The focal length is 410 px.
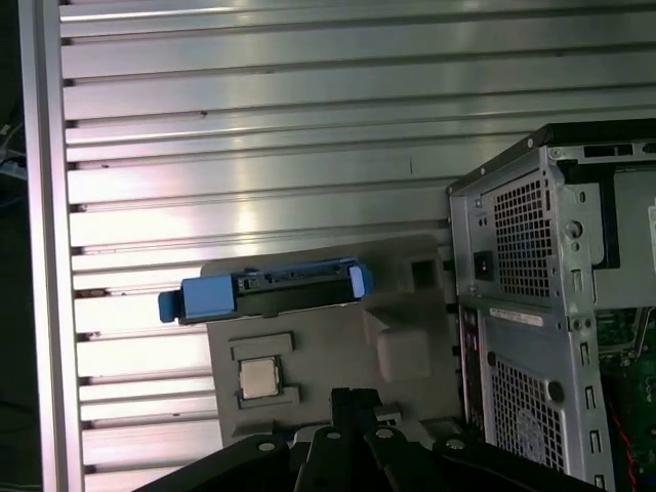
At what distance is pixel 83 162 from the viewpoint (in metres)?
0.384

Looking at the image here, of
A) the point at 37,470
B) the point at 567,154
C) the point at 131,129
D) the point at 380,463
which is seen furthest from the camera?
the point at 37,470

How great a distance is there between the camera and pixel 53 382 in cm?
36.9

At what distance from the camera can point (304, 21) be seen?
39.1 cm

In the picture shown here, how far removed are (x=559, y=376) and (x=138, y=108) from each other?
40.2 centimetres

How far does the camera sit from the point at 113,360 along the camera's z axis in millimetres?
373

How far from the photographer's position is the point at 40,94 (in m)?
0.380

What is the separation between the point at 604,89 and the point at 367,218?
0.268 meters

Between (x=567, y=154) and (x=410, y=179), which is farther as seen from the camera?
(x=410, y=179)

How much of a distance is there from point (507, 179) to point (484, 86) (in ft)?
0.496

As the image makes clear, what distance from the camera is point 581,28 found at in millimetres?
397

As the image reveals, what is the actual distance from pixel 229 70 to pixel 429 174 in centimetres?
21.7

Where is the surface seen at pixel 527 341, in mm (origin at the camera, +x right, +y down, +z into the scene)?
(124, 56, 249)

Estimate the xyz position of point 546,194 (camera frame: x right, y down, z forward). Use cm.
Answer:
(11.9, -3.0, 21.8)

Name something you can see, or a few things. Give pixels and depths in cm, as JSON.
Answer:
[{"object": "disk", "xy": [277, 287], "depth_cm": 22.3}]

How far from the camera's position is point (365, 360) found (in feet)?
1.212

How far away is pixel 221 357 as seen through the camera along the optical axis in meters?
0.365

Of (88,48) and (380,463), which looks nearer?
(380,463)
